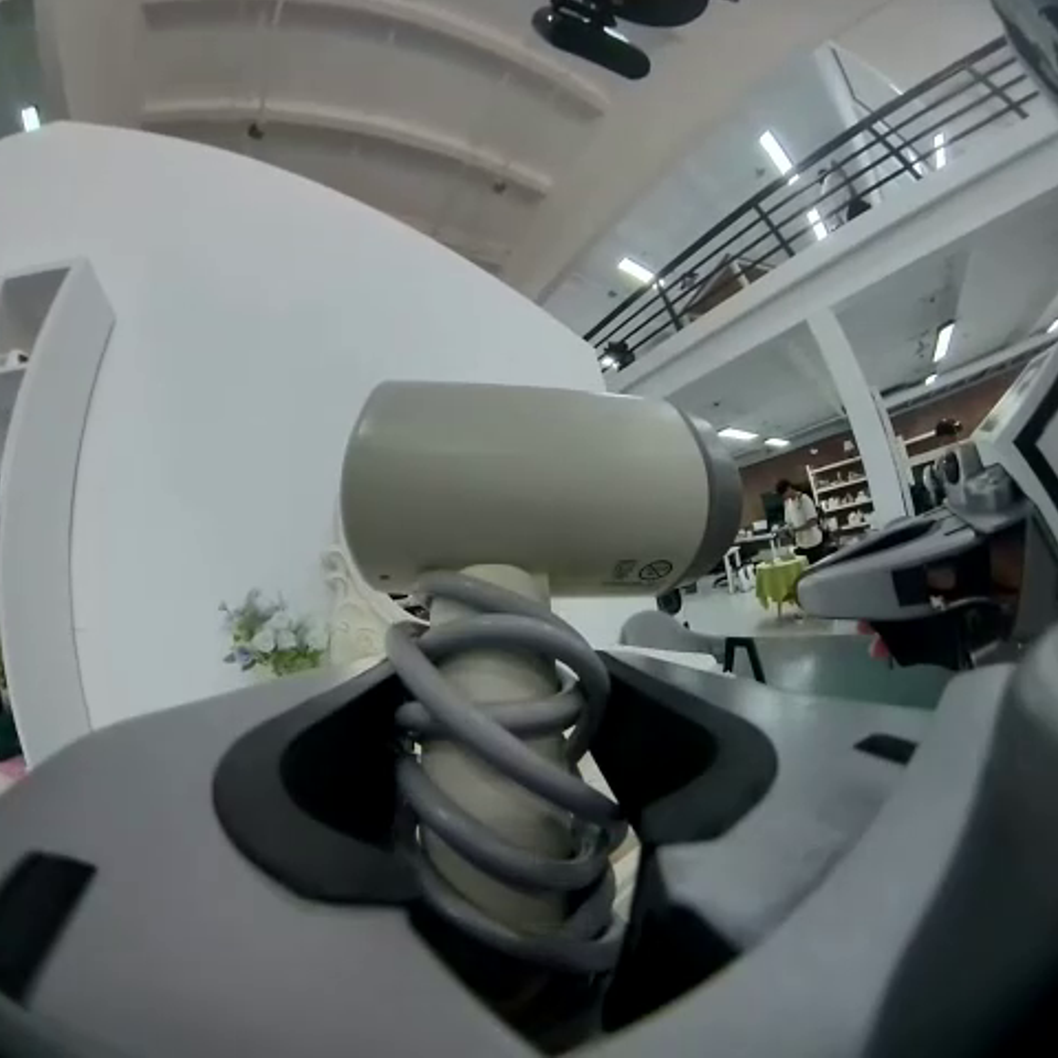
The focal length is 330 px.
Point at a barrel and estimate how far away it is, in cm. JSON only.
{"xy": [532, 488], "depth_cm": 9.4}
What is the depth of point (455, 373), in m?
1.036
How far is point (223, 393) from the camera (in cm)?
68.5
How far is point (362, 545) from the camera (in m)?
0.097
